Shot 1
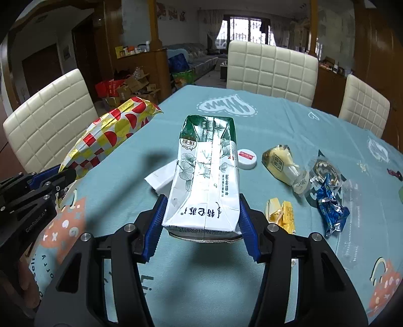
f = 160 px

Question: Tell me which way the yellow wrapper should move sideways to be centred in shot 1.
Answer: Right

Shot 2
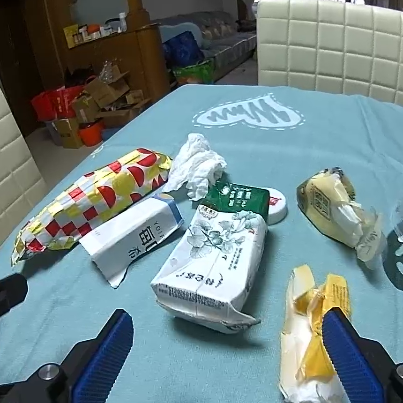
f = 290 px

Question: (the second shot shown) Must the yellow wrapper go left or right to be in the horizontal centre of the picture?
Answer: Left

